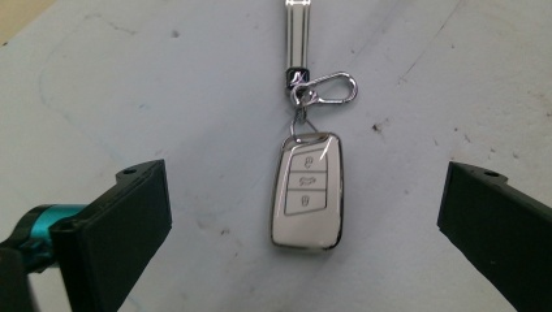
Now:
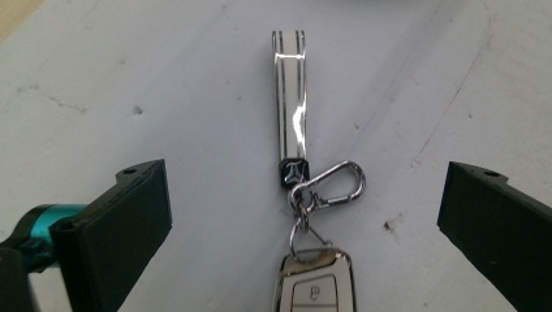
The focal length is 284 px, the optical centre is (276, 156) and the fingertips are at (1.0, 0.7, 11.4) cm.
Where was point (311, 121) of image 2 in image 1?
[314, 46]
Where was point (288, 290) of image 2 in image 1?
[287, 160]
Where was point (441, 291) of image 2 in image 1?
[421, 182]
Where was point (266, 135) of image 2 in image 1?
[275, 55]
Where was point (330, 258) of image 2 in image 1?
[322, 136]
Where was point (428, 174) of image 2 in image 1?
[414, 90]
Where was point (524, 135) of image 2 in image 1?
[500, 63]
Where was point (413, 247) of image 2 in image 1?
[397, 146]
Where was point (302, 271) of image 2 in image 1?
[300, 146]
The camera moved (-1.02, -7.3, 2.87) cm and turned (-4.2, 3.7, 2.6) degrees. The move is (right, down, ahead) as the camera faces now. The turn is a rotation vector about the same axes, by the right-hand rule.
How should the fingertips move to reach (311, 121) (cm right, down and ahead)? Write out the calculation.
Match in image 1: (314, 46)
Lens distortion: small
Without the rotation = (314, 46) rotated by (4.2, -3.7, -2.6) degrees = (291, 21)
Disparity in y = 21 - 121 = -100 px
Pixels from centre = 21 - 156 = -135 px
Depth = (focal length * move down - pixels from centre * move ahead) / disparity = (284 * (-7.3) - (-135) * 2.87) / (-100) = (-2073.2 - (-387.45)) / (-100) = -1685.75 / (-100) = 16.9 cm
Right of the camera = (x - centre x) * depth / focal length = (311 - 276) * 16.9 / 284 = 2.1 cm
Down from the camera = (y - centre y) * depth / focal length = (121 - 156) * 16.9 / 284 = -2.1 cm
From the fingertips = (right, down, depth) - fingertips = (2.1, -2.1, 16.9) - (1.0, 0.7, 11.4) = (1.1, -2.8, 5.5) cm
Is that point where the fingertips would close? no
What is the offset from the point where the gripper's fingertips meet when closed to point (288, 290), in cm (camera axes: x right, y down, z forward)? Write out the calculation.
Match in image 1: (287, 160)
Lens distortion: small
Without the rotation = (287, 160) rotated by (4.2, -3.7, -2.6) degrees = (268, 139)
Disparity in y = 139 - 290 = -151 px
Pixels from centre = 139 - 156 = -17 px
Depth = (focal length * move down - pixels from centre * move ahead) / disparity = (284 * (-7.3) - (-17) * 2.87) / (-151) = (-2073.2 - (-48.79)) / (-151) = -2024.41 / (-151) = 13.4 cm
Right of the camera = (x - centre x) * depth / focal length = (288 - 276) * 13.4 / 284 = 0.6 cm
Down from the camera = (y - centre y) * depth / focal length = (290 - 156) * 13.4 / 284 = 6.3 cm
From the fingertips = (right, down, depth) - fingertips = (0.6, 6.3, 13.4) - (1.0, 0.7, 11.4) = (-0.4, 5.6, 2.0) cm
Is that point where the fingertips would close? no
